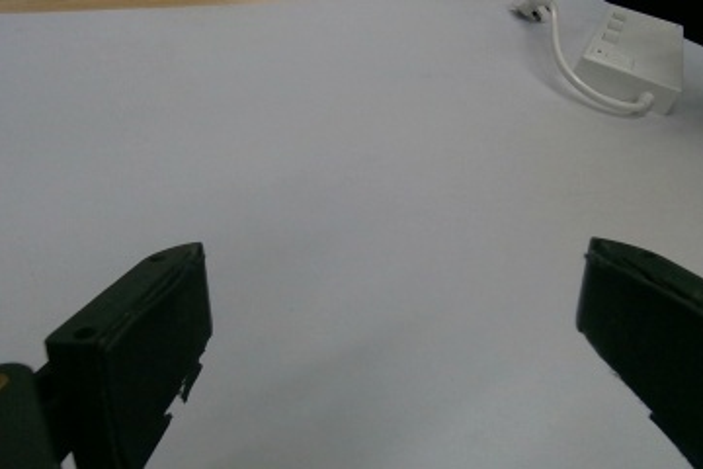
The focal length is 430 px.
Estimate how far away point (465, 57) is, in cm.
39.5
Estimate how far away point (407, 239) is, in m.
0.223
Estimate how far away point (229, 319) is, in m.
0.177
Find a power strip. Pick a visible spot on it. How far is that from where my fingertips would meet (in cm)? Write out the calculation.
Where the fingertips would meet: pixel (385, 262), depth ≈ 11.4 cm
Power strip: pixel (629, 63), depth ≈ 38.0 cm
Ahead = object depth - fingertip depth = 38.0 - 11.4 = 26.6 cm
Right of the fingertips ≈ 24.4 cm
Down from the fingertips ≈ -16.2 cm
Total distance = √(ahead² + right² + down²) = √(26.6² + 24.4² + (-16.2)²) = 39.6 cm
